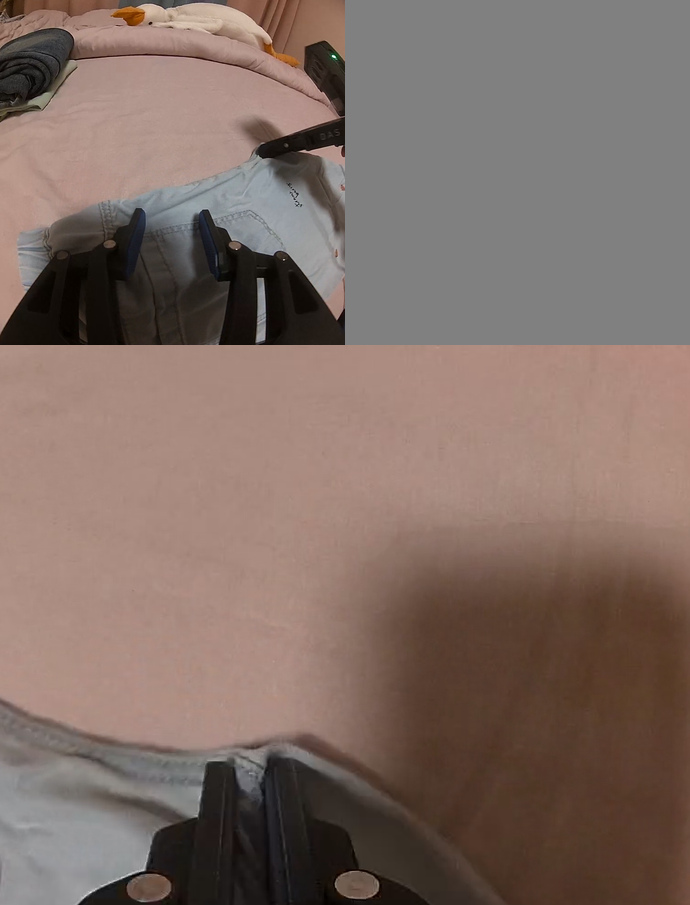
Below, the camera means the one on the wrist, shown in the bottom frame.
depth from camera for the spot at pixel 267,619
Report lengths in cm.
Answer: Approximately 16.1 cm
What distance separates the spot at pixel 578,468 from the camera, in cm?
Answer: Approximately 14.7 cm
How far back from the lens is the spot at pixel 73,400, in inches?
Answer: Approximately 8.2 in
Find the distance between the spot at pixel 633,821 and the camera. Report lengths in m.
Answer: Approximately 0.121 m
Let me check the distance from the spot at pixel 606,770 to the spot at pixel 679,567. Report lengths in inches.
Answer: Approximately 2.2 in
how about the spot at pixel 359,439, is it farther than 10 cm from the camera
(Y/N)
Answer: Y
